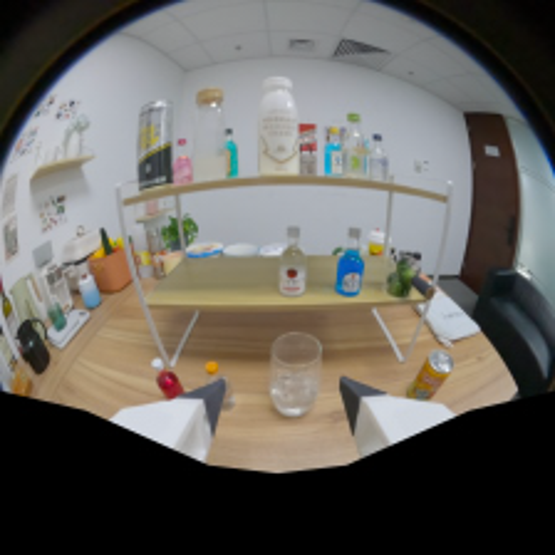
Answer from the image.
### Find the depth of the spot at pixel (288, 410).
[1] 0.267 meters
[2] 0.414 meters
1

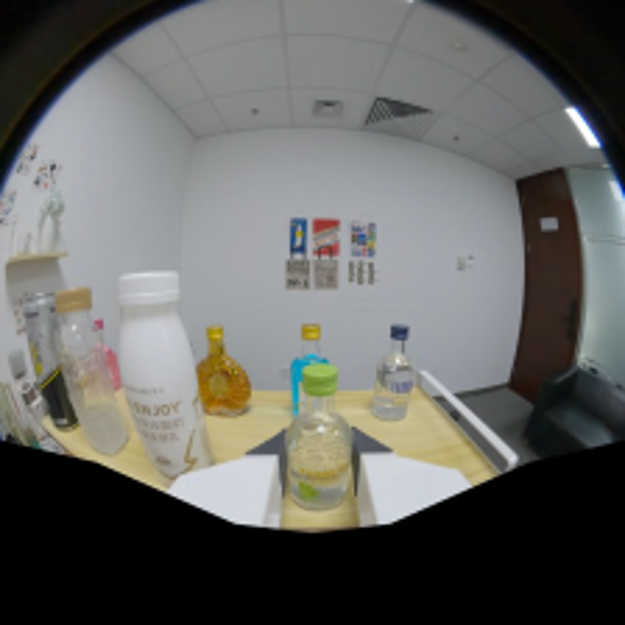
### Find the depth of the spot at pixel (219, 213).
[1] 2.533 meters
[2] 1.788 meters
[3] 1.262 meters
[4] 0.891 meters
2

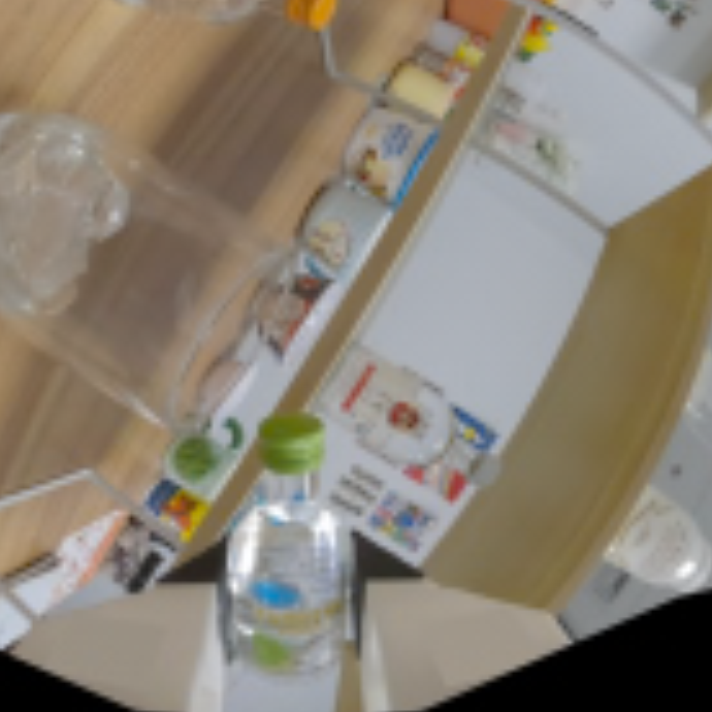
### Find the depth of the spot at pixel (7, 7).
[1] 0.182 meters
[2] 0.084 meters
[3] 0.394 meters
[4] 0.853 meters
2

